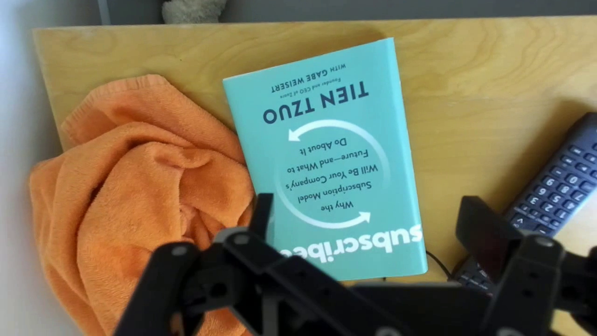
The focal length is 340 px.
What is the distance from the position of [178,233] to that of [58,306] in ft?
1.00

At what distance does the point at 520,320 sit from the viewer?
0.07m

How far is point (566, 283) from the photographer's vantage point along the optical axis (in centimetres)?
11.2

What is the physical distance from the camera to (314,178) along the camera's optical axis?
1.127 ft

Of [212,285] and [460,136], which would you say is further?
[460,136]

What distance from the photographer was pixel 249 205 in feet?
1.25

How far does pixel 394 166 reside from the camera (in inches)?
12.80

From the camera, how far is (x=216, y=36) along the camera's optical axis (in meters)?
0.34

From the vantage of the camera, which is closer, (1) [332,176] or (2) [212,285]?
(2) [212,285]

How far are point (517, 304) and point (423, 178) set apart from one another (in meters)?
0.28

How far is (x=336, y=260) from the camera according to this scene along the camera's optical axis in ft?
1.21

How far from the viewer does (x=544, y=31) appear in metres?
0.29

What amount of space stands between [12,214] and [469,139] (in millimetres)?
533

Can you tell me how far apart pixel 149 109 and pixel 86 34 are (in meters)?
0.10

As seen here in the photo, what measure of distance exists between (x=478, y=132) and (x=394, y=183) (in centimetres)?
9.2

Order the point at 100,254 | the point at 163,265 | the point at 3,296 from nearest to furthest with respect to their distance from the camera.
the point at 163,265, the point at 100,254, the point at 3,296

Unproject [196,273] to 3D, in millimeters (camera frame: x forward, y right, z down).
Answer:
(106, -32, 32)

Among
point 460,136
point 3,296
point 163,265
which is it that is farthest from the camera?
point 3,296

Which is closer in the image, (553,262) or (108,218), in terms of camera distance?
(553,262)

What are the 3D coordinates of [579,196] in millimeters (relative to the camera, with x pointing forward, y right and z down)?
(304, 247, 24)

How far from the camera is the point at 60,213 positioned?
1.069 feet

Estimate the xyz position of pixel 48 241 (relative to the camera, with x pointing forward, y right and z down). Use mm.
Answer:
(336, -248, 71)

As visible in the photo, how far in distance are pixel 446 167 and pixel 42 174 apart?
0.43 metres
